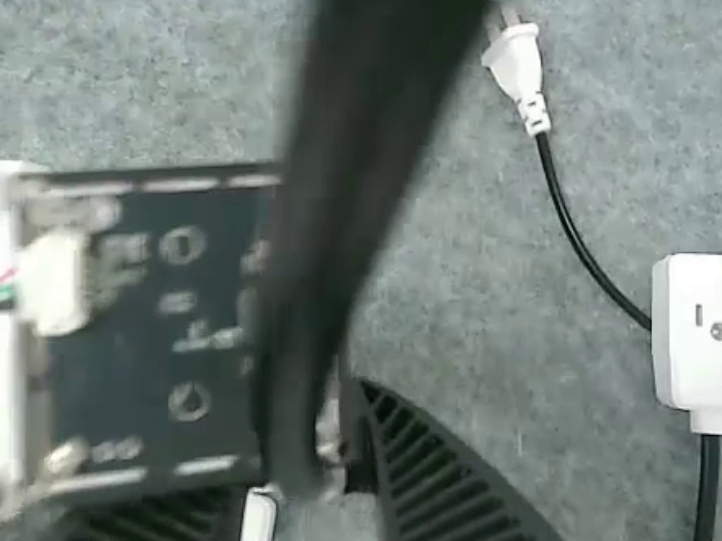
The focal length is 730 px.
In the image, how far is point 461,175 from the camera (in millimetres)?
268

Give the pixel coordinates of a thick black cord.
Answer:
[368, 136]

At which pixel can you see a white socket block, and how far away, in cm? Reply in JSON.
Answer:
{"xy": [709, 329], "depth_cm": 23.4}

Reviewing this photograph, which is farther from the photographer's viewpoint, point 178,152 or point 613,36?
point 613,36

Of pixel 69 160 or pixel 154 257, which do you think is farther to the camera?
pixel 69 160

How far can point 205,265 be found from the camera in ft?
0.313

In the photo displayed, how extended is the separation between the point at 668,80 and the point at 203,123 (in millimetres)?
179

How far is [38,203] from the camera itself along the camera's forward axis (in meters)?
0.091

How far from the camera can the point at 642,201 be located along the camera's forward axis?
0.887 ft

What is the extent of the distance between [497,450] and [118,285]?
177 millimetres

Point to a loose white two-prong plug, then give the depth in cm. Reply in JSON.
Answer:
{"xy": [516, 56], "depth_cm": 26.1}

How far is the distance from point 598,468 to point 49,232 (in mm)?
204

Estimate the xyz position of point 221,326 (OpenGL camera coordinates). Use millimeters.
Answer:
(-18, -7, -96)

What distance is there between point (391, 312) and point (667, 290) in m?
0.091

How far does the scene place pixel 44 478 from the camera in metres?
0.089

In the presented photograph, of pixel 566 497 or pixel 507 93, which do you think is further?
pixel 507 93

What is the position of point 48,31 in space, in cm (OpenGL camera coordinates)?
(-11.5, 8.8, -27.1)

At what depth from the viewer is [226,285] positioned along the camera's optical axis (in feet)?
0.315

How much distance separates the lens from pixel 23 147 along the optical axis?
25.8 centimetres

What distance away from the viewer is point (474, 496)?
0.312 feet
